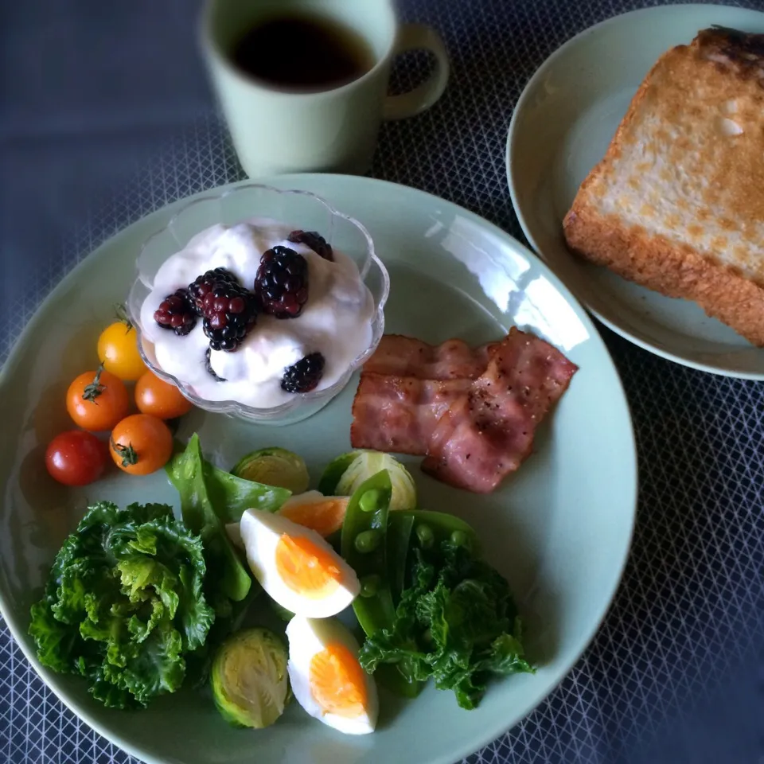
Distance of the hard boiled egg half @ (x=331, y=676) from the lens in mm?
Answer: 408
Distance of the blackberry @ (x=282, y=282) from the lens in mm?
Answer: 397
Distance of the scalloped glass bowl from the lens in mm?
Answer: 477
Distance of the spot at pixel (x=383, y=205) from the lens in mm?
Answer: 479
Distance of the spot at pixel (x=549, y=459) from the lens in mm?
Answer: 460
Distance of the sugar snap pea @ (x=369, y=549) from the lens in mm?
Answer: 420
The brussels sprout half @ (x=251, y=678) is how far from the camera in mm?
Answer: 411
